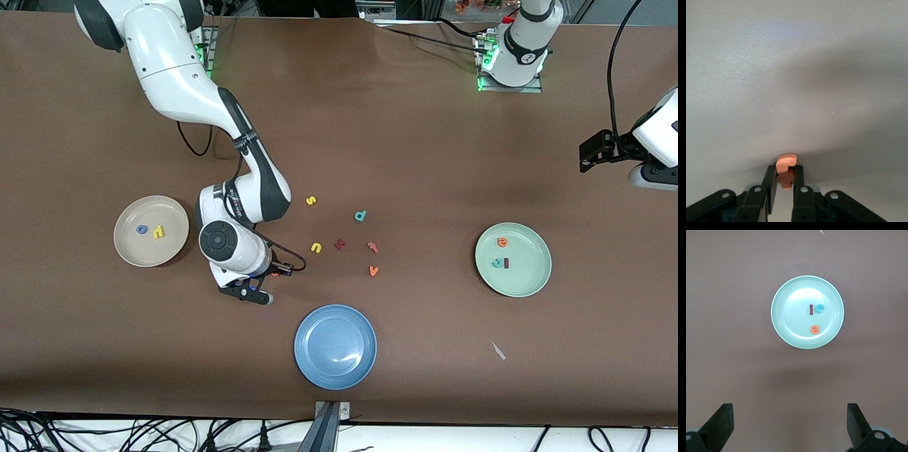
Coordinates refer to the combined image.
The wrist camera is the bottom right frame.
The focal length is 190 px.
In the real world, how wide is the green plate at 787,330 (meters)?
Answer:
0.196 m.
